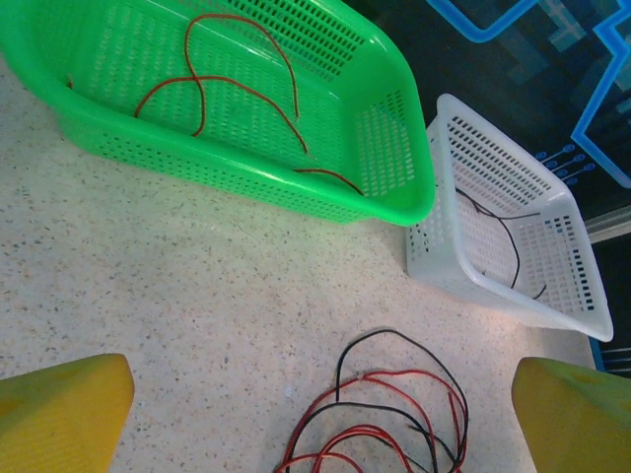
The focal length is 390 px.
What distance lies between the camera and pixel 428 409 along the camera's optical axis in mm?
421

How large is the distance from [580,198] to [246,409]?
784mm

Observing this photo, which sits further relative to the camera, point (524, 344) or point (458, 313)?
point (524, 344)

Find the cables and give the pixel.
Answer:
(380, 419)

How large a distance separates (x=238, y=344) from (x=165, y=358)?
0.060 m

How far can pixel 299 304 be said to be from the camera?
0.372 metres

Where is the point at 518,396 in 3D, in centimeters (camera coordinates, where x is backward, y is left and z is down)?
(-9.1, -4.9, 3.9)

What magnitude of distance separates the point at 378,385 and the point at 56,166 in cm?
34.9

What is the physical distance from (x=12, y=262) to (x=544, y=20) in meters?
0.616

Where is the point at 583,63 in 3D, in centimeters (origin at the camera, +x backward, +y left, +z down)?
(-52.5, -37.1, -23.9)

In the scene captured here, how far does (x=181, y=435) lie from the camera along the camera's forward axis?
0.899 ft

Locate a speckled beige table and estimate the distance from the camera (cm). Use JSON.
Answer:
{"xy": [197, 296], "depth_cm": 31.8}

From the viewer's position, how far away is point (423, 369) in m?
0.439

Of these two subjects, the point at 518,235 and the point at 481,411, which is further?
the point at 518,235

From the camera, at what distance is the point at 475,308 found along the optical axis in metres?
0.541

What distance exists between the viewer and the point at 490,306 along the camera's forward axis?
0.529 meters

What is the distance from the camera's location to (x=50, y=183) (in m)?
0.283

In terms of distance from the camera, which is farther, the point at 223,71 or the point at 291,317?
the point at 223,71

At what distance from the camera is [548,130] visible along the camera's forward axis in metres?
0.632
